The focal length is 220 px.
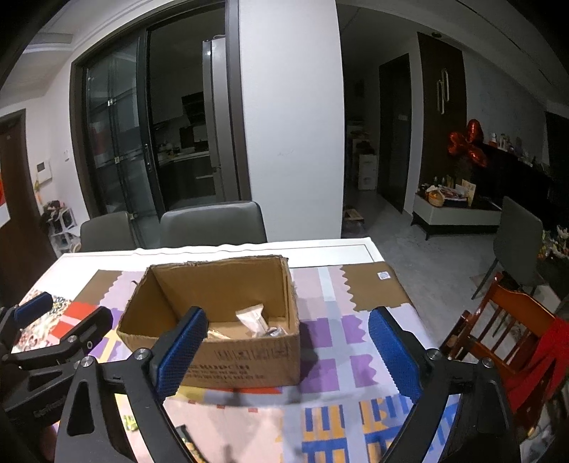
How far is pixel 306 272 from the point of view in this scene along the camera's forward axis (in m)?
0.540

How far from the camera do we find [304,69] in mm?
964

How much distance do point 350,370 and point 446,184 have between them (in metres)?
2.509

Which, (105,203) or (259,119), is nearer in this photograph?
(259,119)

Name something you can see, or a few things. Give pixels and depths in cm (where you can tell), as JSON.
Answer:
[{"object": "pale packet", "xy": [253, 319], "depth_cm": 35.0}, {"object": "wooden chair", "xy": [505, 331]}]

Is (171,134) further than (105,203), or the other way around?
(171,134)

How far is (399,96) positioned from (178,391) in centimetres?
329.2

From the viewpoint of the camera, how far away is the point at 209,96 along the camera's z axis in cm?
123.1

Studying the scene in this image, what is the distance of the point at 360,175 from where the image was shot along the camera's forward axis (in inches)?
129.29

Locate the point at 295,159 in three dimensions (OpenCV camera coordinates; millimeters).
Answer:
(47, -523, 1263)

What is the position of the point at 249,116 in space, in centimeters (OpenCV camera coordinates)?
(-22.7, -75.4, 111.4)

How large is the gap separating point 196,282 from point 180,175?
3.433 meters

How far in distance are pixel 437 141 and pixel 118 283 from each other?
109.10 inches

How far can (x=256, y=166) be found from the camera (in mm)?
1281

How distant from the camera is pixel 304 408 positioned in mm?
257

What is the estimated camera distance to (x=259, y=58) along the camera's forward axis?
36.15 inches

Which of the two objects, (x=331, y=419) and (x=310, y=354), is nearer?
(x=331, y=419)

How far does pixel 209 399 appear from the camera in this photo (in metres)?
0.265
